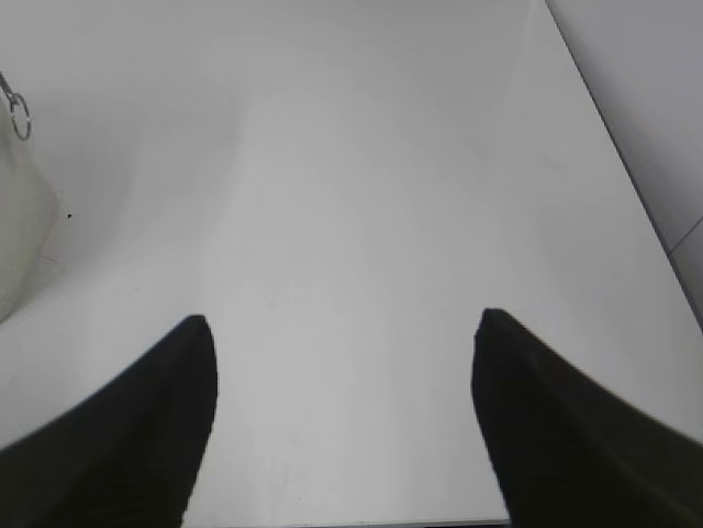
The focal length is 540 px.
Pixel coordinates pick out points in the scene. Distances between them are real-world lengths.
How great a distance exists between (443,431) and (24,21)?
55.8 centimetres

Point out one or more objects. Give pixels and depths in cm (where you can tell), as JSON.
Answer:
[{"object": "ring", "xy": [19, 116]}, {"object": "bag", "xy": [20, 235], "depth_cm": 37.8}]

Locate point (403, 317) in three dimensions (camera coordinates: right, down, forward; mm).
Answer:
(35, 52, 382)

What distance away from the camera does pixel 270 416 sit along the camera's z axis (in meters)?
0.34

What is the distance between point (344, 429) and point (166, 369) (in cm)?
26.0

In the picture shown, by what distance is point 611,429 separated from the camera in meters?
0.07

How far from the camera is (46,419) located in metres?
0.32

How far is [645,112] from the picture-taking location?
0.52m

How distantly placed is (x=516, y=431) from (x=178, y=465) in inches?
2.38

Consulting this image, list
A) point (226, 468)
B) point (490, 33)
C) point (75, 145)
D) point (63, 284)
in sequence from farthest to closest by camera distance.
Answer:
1. point (490, 33)
2. point (75, 145)
3. point (63, 284)
4. point (226, 468)

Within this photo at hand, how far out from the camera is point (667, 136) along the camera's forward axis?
496 mm

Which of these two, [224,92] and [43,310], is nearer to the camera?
[43,310]

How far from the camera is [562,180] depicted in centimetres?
47.2

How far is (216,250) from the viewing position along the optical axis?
0.40 meters

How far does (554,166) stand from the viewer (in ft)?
1.58

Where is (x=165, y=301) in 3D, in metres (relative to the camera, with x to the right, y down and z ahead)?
(-0.131, 0.040, 0.375)
